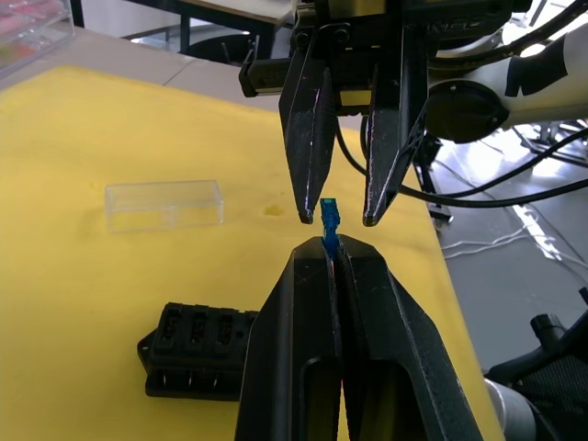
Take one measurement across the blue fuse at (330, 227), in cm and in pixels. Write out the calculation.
Actual size ~ 1.5 cm
Opposite edges: (329, 198), (333, 258)
Size in the image = sqrt((333 - 329)**2 + (258 - 198)**2) = 60 px
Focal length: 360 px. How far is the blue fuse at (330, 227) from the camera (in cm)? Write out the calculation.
Distance = focal length * actual size / size in the image = 360 * 1.5 / 60 = 9.0 cm
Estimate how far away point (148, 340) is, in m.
0.204
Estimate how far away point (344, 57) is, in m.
0.132
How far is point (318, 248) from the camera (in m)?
0.081
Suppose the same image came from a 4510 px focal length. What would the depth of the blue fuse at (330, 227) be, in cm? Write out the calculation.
Distance = focal length * actual size / size in the image = 4510 * 1.5 / 60 = 112.8 cm
